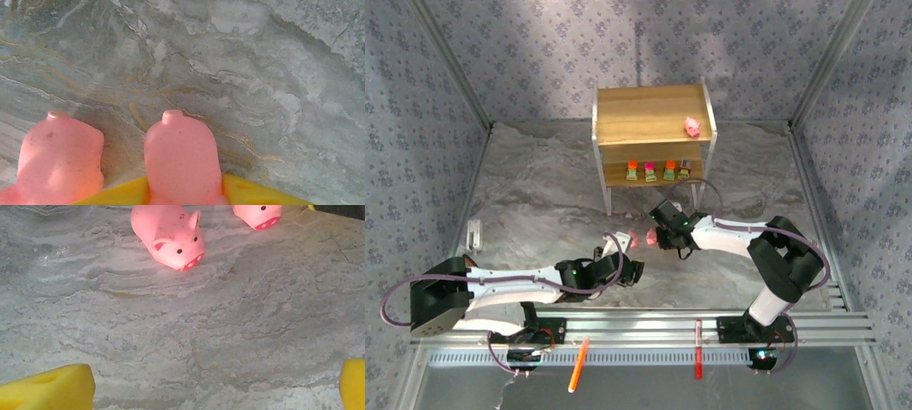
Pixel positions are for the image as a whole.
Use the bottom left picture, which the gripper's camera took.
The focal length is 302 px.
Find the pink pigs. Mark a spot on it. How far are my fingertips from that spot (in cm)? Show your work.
Where the fingertips would meet: pixel (214, 378), depth ~ 9.3 cm
Pink pigs: pixel (168, 230), depth ~ 15.8 cm
Forward = object depth - fingertip depth = 15.8 - 9.3 = 6.5 cm
Right of the fingertips ~ -2.3 cm
Down from the fingertips ~ -5.3 cm
Total distance = sqrt(forward**2 + right**2 + down**2) = sqrt(6.5**2 + (-2.3)**2 + (-5.3)**2) = 8.7 cm
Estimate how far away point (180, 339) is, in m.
0.164
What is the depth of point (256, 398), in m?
0.157
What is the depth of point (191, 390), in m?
0.155
